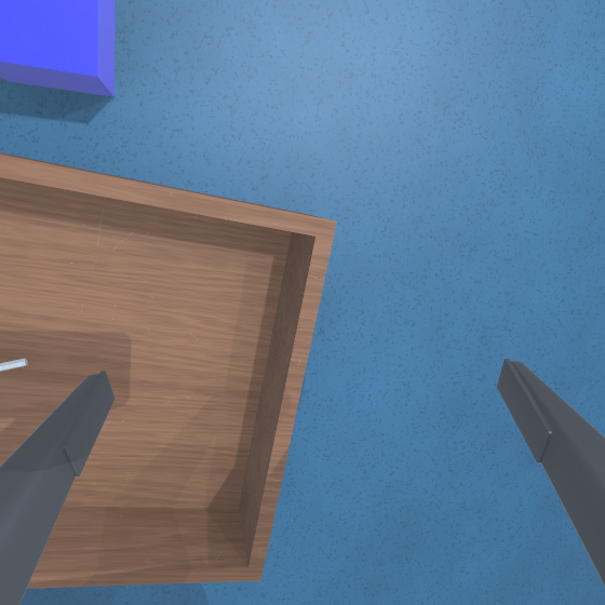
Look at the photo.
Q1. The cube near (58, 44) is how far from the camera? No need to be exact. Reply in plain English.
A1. 136 millimetres from the camera.

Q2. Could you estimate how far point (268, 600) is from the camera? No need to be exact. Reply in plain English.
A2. Close to 248 millimetres.

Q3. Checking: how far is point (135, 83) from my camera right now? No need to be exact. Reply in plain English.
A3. I'd estimate 174 millimetres.

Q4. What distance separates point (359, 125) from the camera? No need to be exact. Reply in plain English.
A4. About 198 millimetres from the camera.

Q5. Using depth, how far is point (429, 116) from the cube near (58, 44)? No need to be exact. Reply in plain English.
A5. About 146 millimetres, straight-line.

